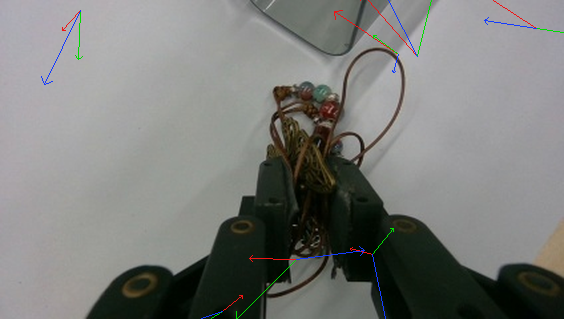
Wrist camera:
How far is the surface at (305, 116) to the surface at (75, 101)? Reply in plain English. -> Best guess: 11.5 cm.
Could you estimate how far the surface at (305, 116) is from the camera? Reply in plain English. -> Its depth is about 13.0 cm.
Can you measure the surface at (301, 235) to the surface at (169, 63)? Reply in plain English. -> Roughly 10.7 cm.
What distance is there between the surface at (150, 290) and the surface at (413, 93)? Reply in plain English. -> 12.5 cm
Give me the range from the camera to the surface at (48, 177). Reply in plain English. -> Approximately 13.6 cm.
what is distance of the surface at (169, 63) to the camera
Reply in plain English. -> Roughly 14.3 cm.
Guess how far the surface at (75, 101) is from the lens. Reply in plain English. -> The camera is 14.3 cm from the surface at (75, 101).
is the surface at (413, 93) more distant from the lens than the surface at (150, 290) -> Yes.
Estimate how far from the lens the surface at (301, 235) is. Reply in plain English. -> Approximately 9.5 cm.
